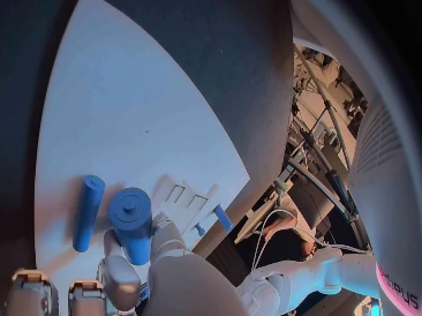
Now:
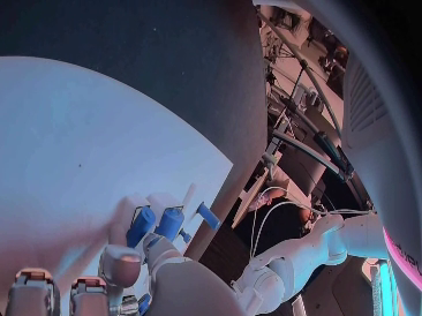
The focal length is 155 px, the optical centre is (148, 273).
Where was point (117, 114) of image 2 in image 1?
[181, 103]
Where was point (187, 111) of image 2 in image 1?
[226, 120]
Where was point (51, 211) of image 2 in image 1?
[113, 159]
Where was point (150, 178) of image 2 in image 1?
[187, 165]
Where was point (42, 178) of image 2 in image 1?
[117, 126]
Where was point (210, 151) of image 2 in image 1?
[234, 160]
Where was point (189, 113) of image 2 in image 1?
[227, 122]
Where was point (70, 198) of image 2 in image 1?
[130, 155]
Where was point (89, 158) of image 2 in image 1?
[153, 128]
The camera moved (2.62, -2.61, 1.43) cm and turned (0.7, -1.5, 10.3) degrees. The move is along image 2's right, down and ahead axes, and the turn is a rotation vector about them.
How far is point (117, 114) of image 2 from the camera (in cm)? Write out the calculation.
In image 1: (181, 103)
Lens distortion: too large to triangulate
Depth ≈ 7.1 cm
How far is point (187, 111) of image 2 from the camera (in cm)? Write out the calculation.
In image 1: (226, 120)
Lens distortion: too large to triangulate
Depth ≈ 10.5 cm
